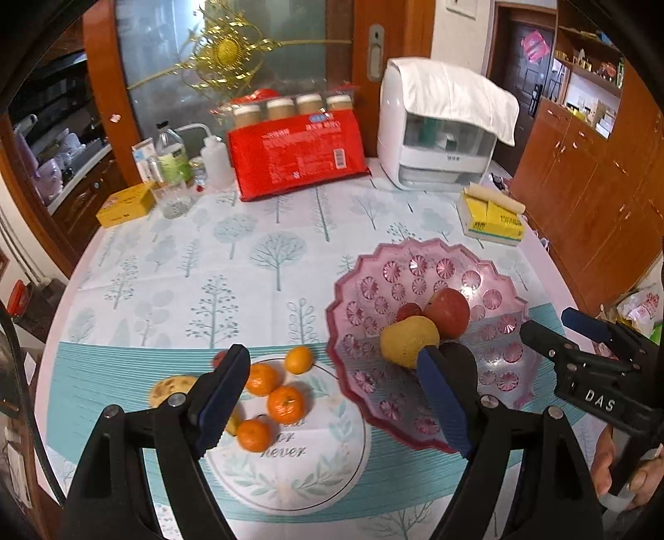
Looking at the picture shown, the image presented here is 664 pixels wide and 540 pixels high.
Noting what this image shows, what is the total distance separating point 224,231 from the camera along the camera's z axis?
1.490 feet

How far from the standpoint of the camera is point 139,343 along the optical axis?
1.014ft

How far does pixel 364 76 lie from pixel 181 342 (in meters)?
0.673

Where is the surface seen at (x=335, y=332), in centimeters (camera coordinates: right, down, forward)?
(0.6, 5.3, 26.2)

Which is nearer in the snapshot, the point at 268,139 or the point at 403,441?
the point at 403,441

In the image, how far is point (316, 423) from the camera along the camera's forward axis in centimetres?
26.2

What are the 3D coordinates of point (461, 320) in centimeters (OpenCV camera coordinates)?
(15.7, 4.6, 27.6)

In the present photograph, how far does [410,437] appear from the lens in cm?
19.2

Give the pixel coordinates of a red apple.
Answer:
(450, 311)

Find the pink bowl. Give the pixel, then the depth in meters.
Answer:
(431,253), 0.344 meters

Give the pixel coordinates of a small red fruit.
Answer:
[408, 310]

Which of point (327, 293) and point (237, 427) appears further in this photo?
point (327, 293)

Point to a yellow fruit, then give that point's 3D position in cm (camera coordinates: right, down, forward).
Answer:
[408,338], at (8.1, 5.8, 25.1)

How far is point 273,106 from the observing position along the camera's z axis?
0.412 m

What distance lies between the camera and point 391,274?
33.9cm

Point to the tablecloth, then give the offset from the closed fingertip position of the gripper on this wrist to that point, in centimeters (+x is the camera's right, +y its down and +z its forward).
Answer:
(249,266), offset (-13.2, -6.0, 27.0)

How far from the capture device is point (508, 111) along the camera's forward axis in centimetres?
35.1

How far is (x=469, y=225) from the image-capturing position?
1.410 feet

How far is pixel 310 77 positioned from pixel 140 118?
48.5 centimetres

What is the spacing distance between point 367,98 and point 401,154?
8.31 inches

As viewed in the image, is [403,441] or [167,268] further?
[167,268]

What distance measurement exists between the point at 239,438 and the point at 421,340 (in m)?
0.220
